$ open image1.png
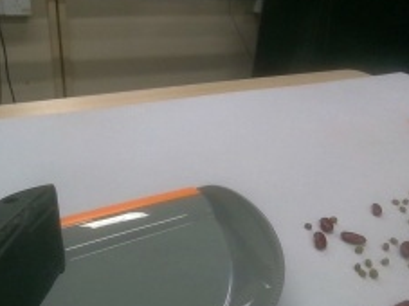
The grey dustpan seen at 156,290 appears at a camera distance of 8.2in.
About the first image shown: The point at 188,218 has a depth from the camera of 10.4in.
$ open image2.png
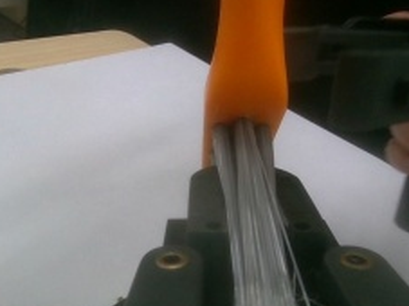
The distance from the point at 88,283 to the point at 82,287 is 0.2in.
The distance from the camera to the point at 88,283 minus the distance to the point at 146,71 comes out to -10.7in.
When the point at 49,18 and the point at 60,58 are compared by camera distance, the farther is the point at 49,18.
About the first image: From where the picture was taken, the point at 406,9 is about 43.0in away.
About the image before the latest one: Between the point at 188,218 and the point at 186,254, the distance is 1.3in.
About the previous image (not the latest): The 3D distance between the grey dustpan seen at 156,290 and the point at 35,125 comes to 9.6in.
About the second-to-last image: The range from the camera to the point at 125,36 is 60.5in.
